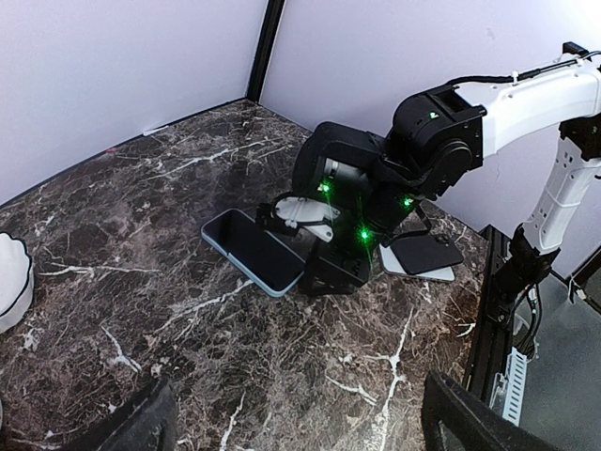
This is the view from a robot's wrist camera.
* **depth of the spot at 46,163 (m):** 0.441
* **far object the spot at 300,273 vs the spot at 44,423:** spot at 300,273
* **the spot at 523,333 → the spot at 157,421 length (m):** 0.620
* **the spot at 523,333 z distance from camera (m):** 0.465
